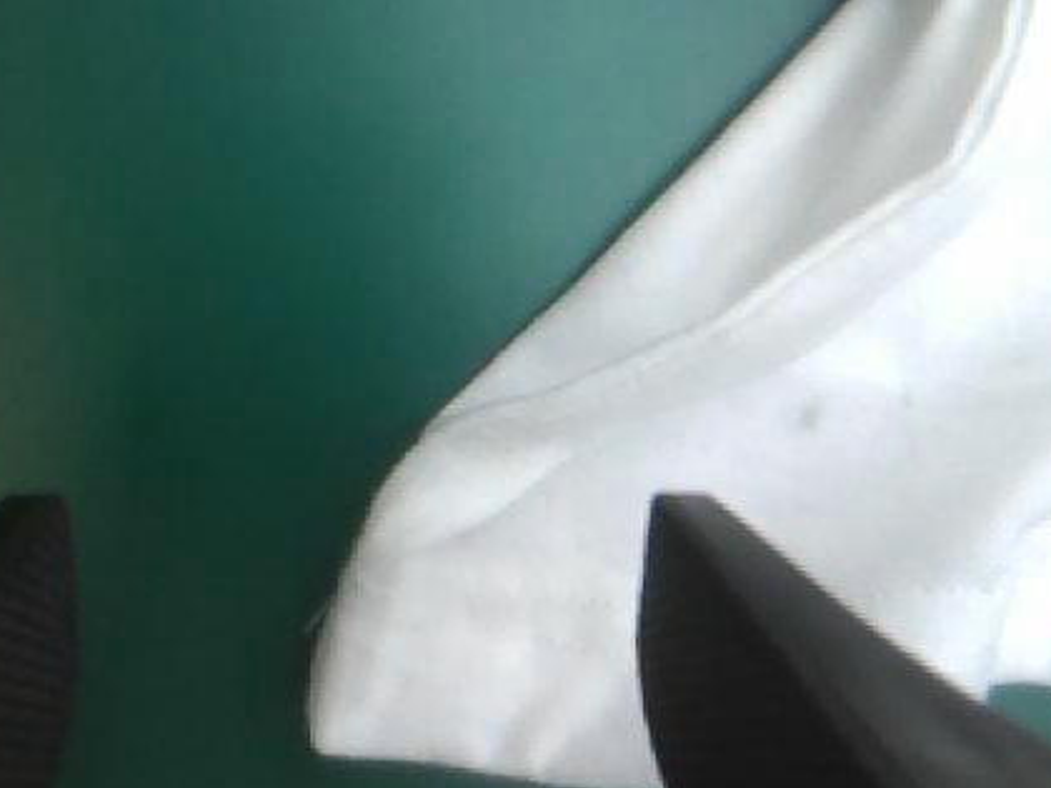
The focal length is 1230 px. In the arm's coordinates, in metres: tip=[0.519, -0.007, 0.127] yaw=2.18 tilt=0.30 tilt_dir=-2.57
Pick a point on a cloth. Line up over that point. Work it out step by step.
Cloth: at (879, 331)
Going straight down, the gripper lands at: (363, 474)
Offset right in the picture ~ 0.067 m
Offset up in the picture ~ 0.017 m
Picture right, in the arm's axes = (cos(yaw), sin(yaw)) = (cos(2.18), sin(2.18)) = (-0.572, 0.820)
Picture up, in the arm's axes = (-sin(yaw), cos(yaw)) = (-0.820, -0.572)
Move = offset right * picture right + offset up * picture up = 0.067 * (-0.572, 0.820) + 0.017 * (-0.820, -0.572) = (-0.052, 0.045) m
Goal = tip + move = (0.519, -0.007) + (-0.052, 0.045) = (0.467, 0.038) m
Length of the move = sqrt((-0.052)**2 + 0.045**2) = 0.069 m
Lined up already (within 0.02 m)? 0.069 >= 0.02, so no
